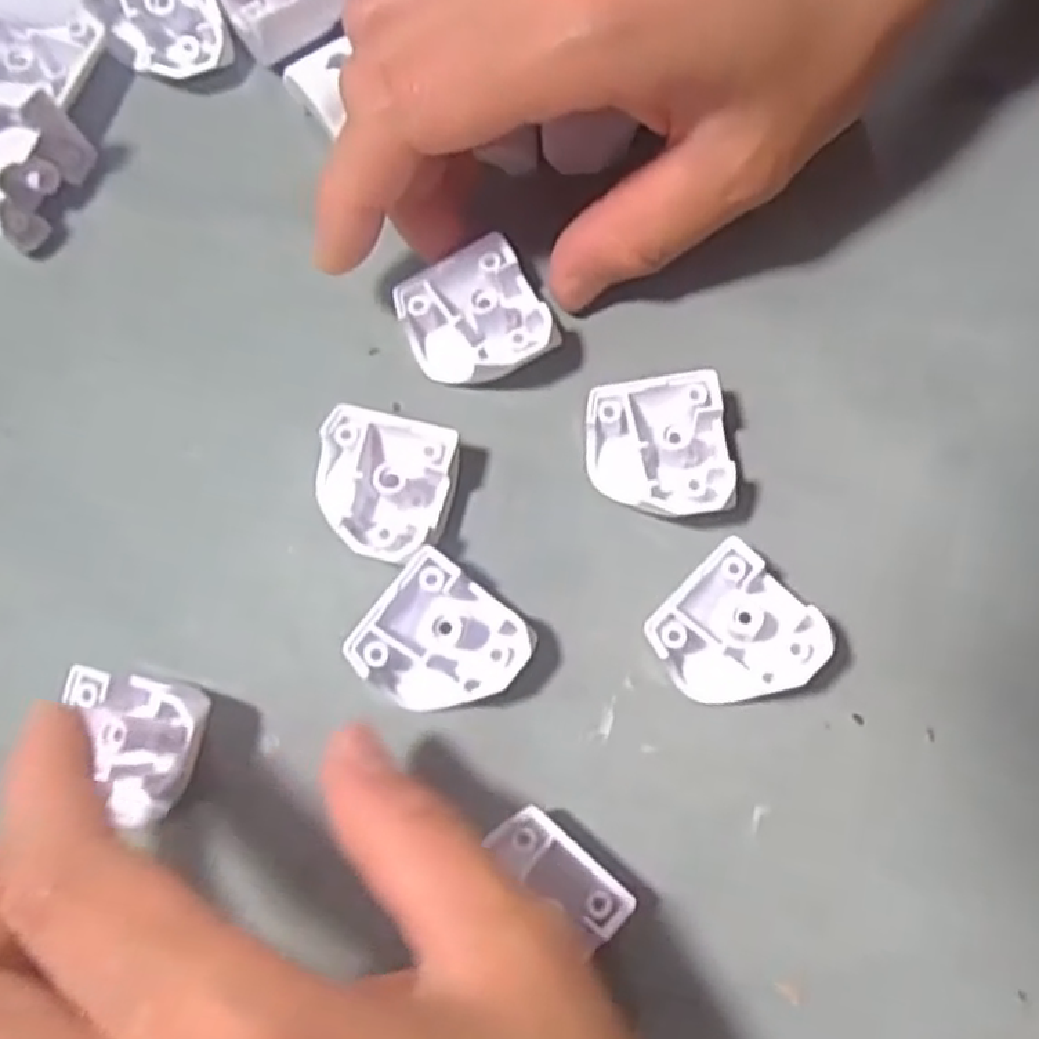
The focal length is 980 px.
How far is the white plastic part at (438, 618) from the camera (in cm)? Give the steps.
Endpoints: (381, 595), (501, 693)
Physical size ≈ 3.4 cm
Size in pixels = √((501 − 381)² + (693 − 595)²) = 155 px
Distance = focal length × physical size ÷ size in pixels = 980 × 3.4 ÷ 155 = 21.5 cm
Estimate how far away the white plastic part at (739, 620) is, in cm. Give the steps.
Endpoints: (690, 573), (806, 685)
Physical size ≈ 3.5 cm
Size in pixels = √((806 − 690)² + (685 − 573)²) = 161 px
Distance = focal length × physical size ÷ size in pixels = 980 × 3.5 ÷ 161 = 21.3 cm
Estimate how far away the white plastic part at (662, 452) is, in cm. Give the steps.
Endpoints: (585, 465), (737, 466)
Physical size ≈ 3.5 cm
Size in pixels = √((737 − 585)² + (466 − 465)²) = 152 px
Distance = focal length × physical size ÷ size in pixels = 980 × 3.5 ÷ 152 = 22.6 cm
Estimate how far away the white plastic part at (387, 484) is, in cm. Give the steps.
Endpoints: (389, 413), (389, 563)
Physical size ≈ 3.4 cm
Size in pixels = 563 − 413 = 150 px
Distance = focal length × physical size ÷ size in pixels = 980 × 3.4 ÷ 150 = 22.2 cm
